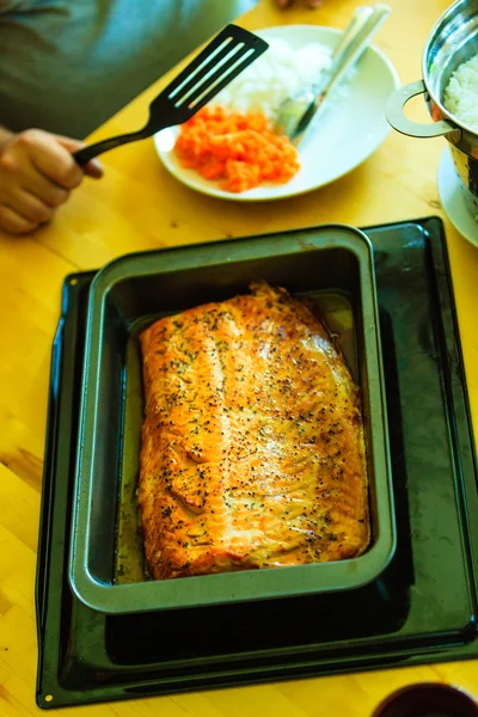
From the camera, how far is pixel x=262, y=298? In centimeters, please. A rough figure will do. -> Looks like 105 centimetres.
quick check: the grated carrot pile at x=236, y=149 or the grilled salmon fillet at x=249, y=441 closer to cam? -> That would be the grilled salmon fillet.
Farther one, the metal baking pan at x=120, y=408 or pixel x=200, y=26? -> That's pixel x=200, y=26.
Report the depth value at the white plate at x=334, y=133. In centimeters, please. A rough figure will do. -> The depth is 115 centimetres.
Pixel x=449, y=429 nearer to the lens than pixel x=378, y=182? -> Yep.
Camera-to-slotted spatula at x=190, y=87 range? In centimeters, please. A rough figure will do. -> Close to 111 centimetres.
